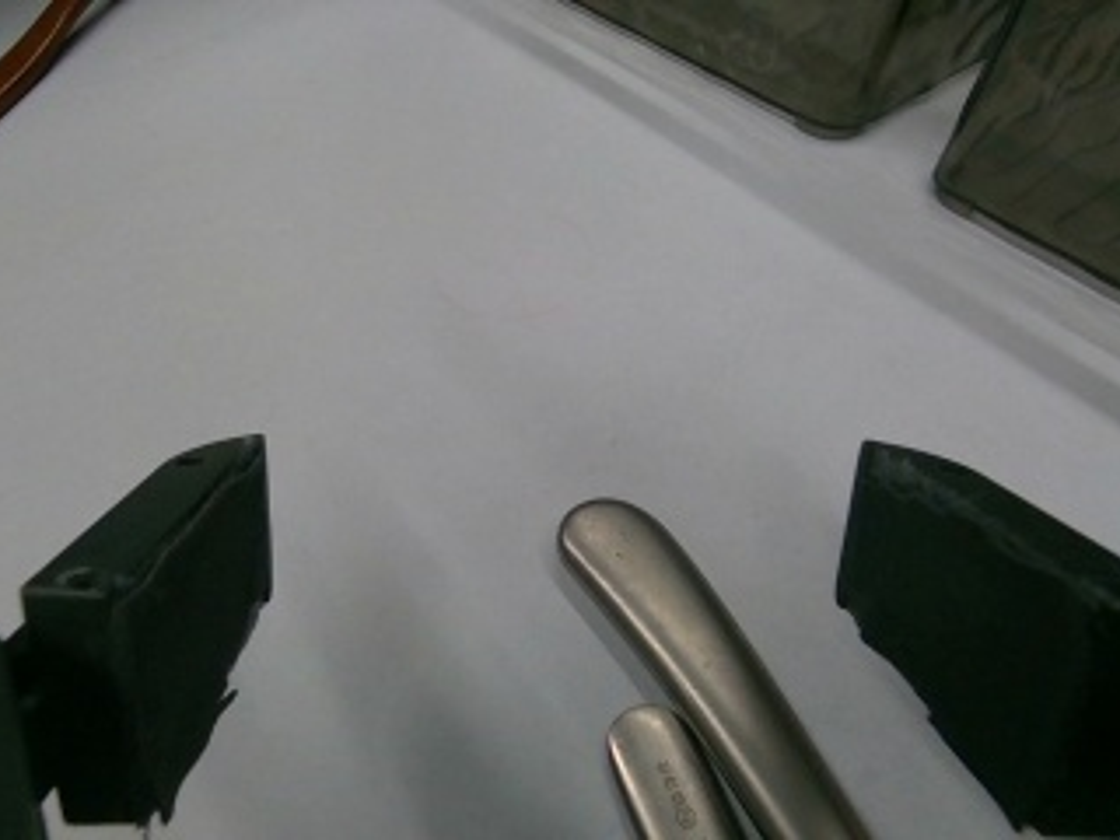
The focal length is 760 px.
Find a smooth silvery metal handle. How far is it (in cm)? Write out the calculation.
Position in the image: (635, 572)
Edges: (680, 703), (751, 651)
Size in pixels = sqrt((751 - 680)^2 + (703 - 651)^2) = 88 px
True size: about 1.4 cm
Distance = focal length * true size / size in pixels = 760 * 1.4 / 88 = 12.1 cm
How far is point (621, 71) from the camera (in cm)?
22.8
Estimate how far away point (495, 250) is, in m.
0.18
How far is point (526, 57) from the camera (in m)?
0.24
